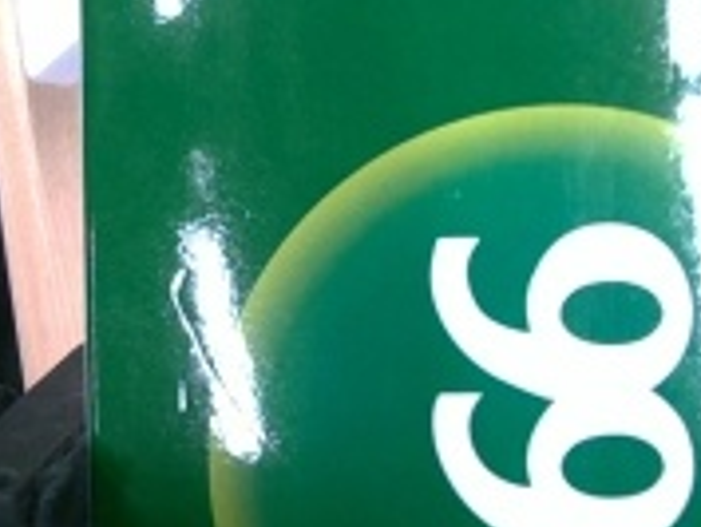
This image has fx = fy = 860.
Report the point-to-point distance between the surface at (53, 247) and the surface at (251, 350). 23.5 cm.
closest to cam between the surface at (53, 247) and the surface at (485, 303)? The surface at (485, 303).
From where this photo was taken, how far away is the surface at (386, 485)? 6.8 cm.
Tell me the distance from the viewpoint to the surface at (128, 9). 7.2 cm.
